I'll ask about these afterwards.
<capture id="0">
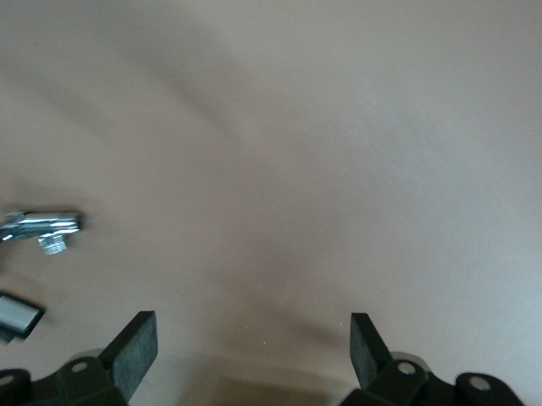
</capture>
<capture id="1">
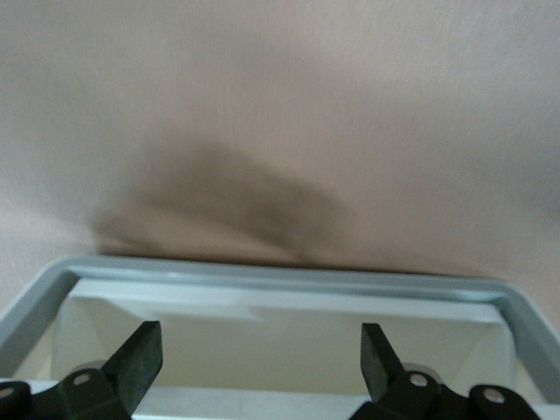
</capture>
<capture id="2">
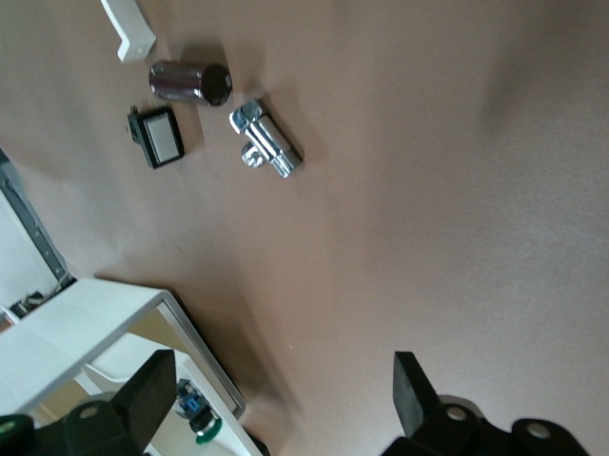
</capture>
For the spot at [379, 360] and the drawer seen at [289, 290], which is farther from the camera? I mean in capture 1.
drawer seen at [289, 290]
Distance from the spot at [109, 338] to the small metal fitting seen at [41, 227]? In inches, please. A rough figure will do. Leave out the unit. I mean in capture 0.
7
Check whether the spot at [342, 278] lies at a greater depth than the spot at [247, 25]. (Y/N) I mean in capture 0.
Y
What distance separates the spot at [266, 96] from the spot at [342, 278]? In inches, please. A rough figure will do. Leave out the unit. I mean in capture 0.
8
